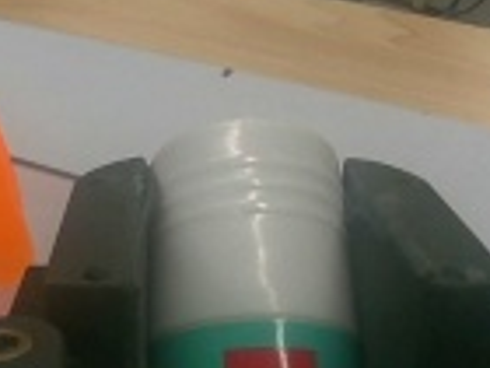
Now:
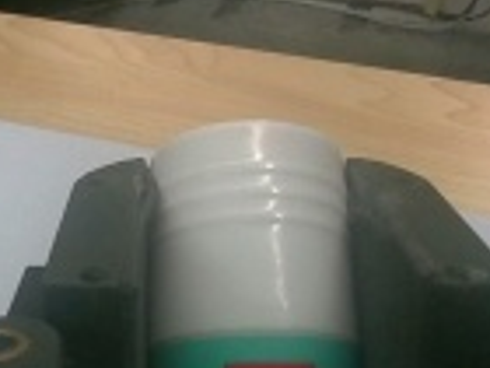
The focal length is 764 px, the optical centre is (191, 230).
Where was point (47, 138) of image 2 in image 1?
[30, 33]
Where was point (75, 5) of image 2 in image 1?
out of view
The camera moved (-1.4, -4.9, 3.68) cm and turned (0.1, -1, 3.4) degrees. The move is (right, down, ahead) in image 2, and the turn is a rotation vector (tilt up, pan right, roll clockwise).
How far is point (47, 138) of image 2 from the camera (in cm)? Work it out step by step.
Same point in image 1: (30, 33)
Lens distortion: small
With the camera's turn undone = (30, 33) rotated by (-0.1, 1, -3.4) degrees = (33, 45)
Disparity in y = 45 - 138 = -93 px
Pixels from centre = 45 - 230 = -185 px
Depth = (focal length · move down - pixels from centre · move ahead) / disparity = (764 · (-4.9) - (-185) · 3.68) / (-93) = (-3743.6 - (-680.8)) / (-93) = -3062.8 / (-93) = 32.9 cm
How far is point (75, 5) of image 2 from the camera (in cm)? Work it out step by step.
Same point in image 1: out of view, so can't triangulate
Estimated depth ≈ 150.3 cm
